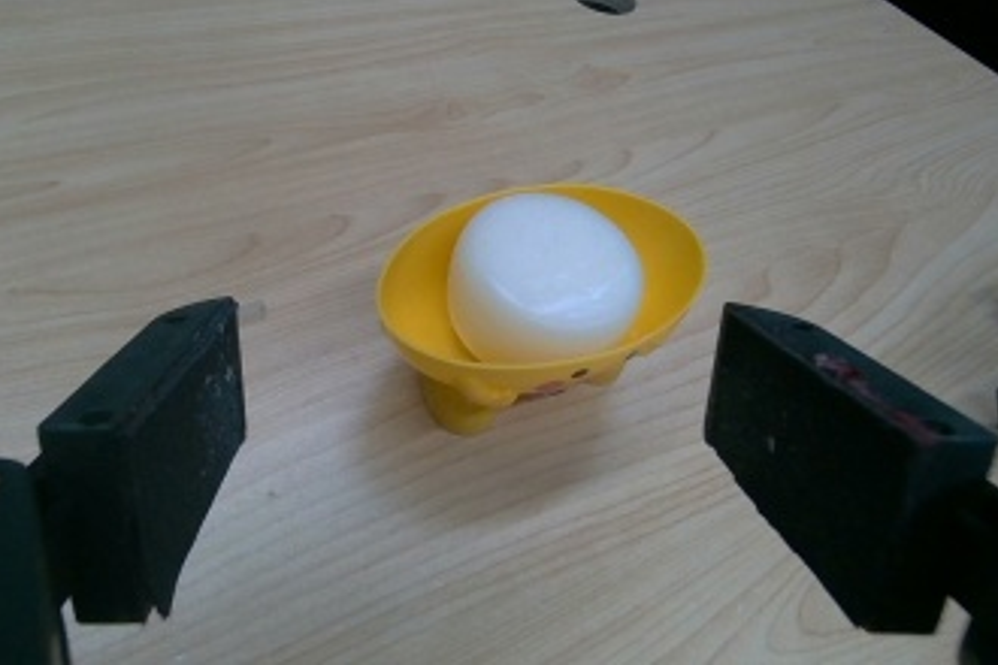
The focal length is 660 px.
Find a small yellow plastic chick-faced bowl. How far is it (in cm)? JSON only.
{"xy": [470, 388], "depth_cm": 21.0}
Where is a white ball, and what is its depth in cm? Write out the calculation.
Pixel: (545, 267)
Edge pixels: (449, 278), (642, 278)
Span in the image = 642 − 449 = 193 px
True span ≈ 6.4 cm
Distance = focal length × true span / span in the image = 660 × 6.4 / 193 = 21.9 cm
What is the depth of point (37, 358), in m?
0.242
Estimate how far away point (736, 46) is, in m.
0.452
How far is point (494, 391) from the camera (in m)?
0.213
